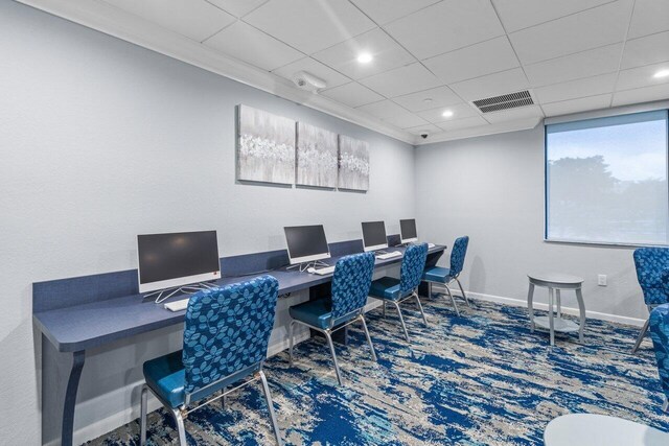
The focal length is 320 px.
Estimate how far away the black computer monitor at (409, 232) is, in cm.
472.3
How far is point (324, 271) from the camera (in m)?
2.72
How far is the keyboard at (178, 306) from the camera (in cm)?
178.1
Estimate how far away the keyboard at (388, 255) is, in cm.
367.2
